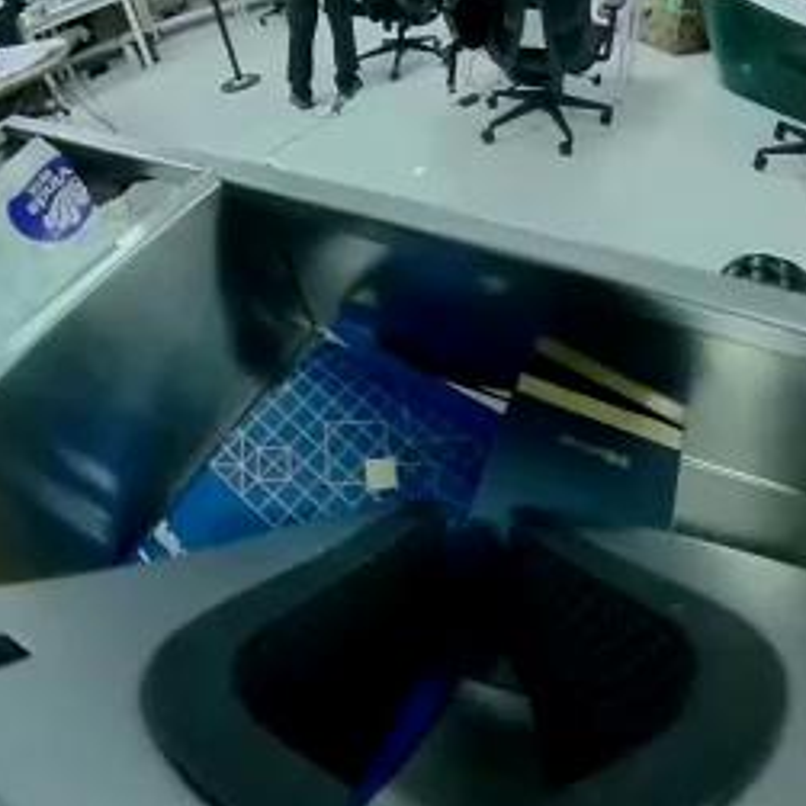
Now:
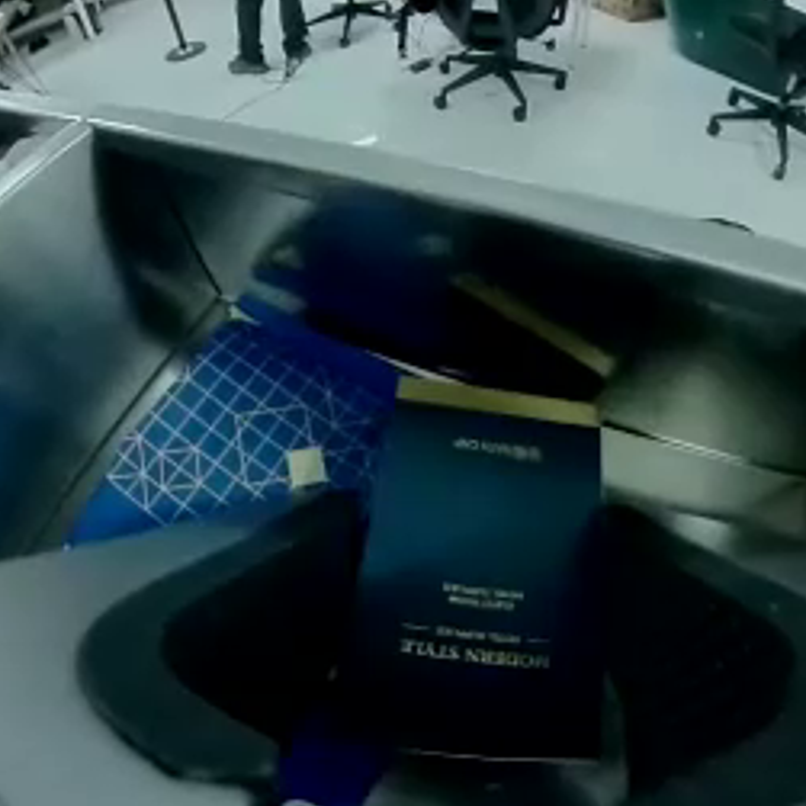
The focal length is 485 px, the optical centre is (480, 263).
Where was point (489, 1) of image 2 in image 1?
[536, 38]
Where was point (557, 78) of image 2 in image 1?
[603, 113]
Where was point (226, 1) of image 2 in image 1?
[280, 35]
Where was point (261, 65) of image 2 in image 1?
[313, 98]
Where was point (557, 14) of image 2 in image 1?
[603, 50]
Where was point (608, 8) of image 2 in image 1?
[653, 42]
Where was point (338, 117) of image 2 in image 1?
[390, 148]
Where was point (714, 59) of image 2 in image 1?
[760, 92]
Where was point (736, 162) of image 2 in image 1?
[784, 196]
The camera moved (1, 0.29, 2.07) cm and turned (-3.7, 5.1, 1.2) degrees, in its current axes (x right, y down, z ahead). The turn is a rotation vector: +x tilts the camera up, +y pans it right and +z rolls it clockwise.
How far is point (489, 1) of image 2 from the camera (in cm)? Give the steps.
Same point in image 1: (536, 38)
Lens distortion: too large to triangulate
Estimated depth ≈ 184.6 cm
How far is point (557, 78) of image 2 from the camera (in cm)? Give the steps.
Same point in image 1: (603, 113)
Lens distortion: too large to triangulate
Estimated depth ≈ 238.7 cm
